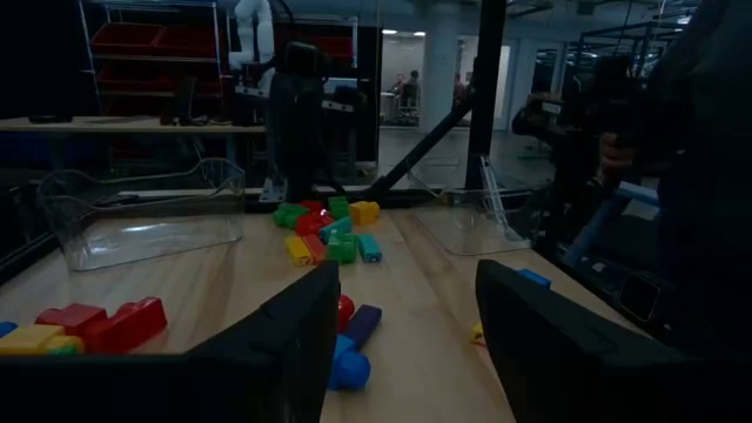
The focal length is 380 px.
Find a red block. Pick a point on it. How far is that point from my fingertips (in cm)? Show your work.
Where the fingertips would meet: pixel (414, 281), depth: about 11.0 cm
Red block: pixel (121, 333), depth: about 34.8 cm
Ahead = object depth - fingertip depth = 34.8 - 11.0 = 23.8 cm
Right of the fingertips: about -24.7 cm
Down from the fingertips: about 9.0 cm
Distance = sqrt(ahead^2 + right^2 + down^2) = sqrt(23.8^2 + (-24.7)^2 + 9.0^2) = 35.5 cm
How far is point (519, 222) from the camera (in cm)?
67.5
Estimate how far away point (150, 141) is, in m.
3.415
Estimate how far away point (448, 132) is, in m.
0.768
